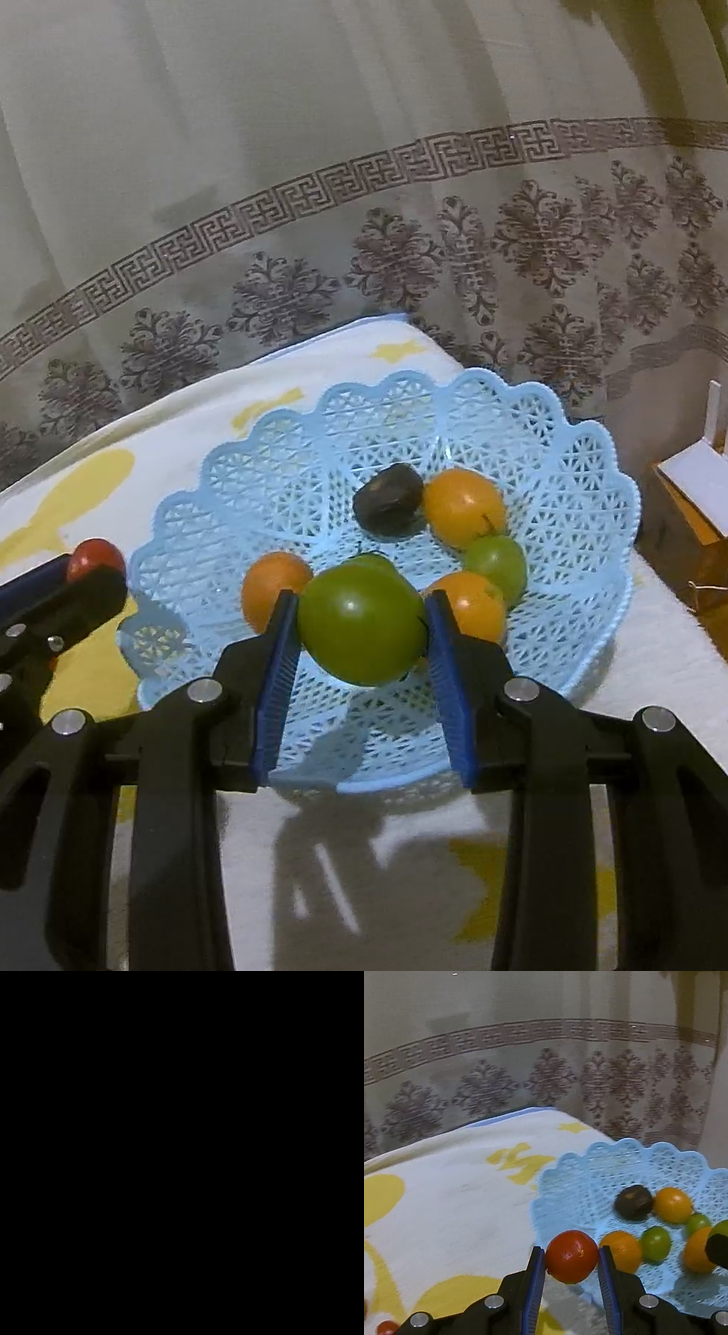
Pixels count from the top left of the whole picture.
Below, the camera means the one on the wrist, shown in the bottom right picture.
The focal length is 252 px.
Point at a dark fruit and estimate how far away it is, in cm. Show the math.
Position in the image: (633, 1201)
Endpoints: (614, 1203), (653, 1203)
Size in pixels = 653 - 614 = 39 px
Actual size ≈ 4.1 cm
Distance from the camera = focal length × actual size / size in pixels = 252 × 4.1 / 39 = 26.5 cm
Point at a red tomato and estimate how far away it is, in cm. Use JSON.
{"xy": [572, 1256], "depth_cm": 11.7}
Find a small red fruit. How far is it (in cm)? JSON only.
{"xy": [386, 1330], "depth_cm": 13.7}
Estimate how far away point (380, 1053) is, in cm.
29.9
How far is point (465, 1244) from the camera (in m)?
0.236
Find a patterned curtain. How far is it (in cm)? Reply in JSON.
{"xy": [492, 1063], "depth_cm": 44.9}
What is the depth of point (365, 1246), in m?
0.220
